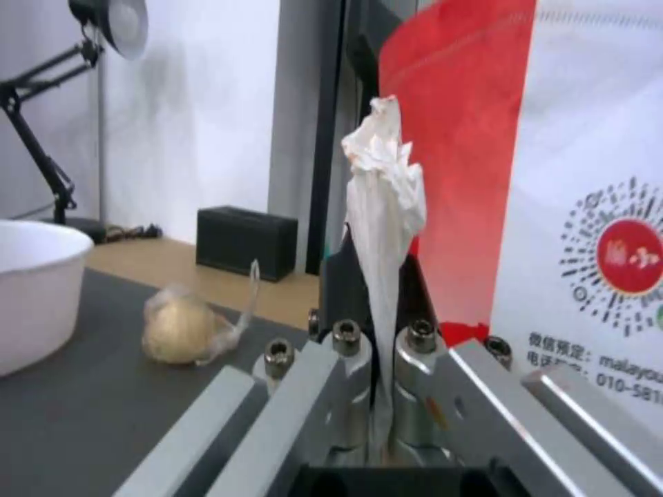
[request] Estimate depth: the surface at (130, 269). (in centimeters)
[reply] 68.4 cm
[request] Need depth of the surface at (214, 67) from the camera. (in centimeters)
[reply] 86.7 cm
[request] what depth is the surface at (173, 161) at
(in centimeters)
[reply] 93.7 cm
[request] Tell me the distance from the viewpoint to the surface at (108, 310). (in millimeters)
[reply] 466 mm
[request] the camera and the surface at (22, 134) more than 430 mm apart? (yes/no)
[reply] Yes
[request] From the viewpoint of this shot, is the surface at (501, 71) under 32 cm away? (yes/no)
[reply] Yes
